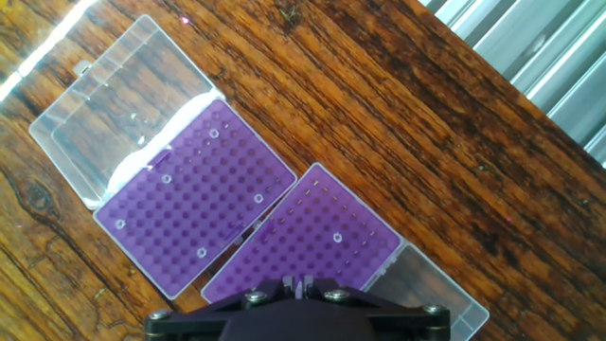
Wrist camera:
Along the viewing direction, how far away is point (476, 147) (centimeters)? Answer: 34.0 centimeters.
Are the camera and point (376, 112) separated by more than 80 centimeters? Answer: Nope.
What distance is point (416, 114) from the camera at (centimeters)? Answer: 34.0 centimeters.
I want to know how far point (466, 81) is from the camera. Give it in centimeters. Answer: 34.0 centimeters.
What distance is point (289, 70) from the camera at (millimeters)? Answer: 344 millimeters.
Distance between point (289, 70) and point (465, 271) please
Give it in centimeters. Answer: 21.2 centimeters.
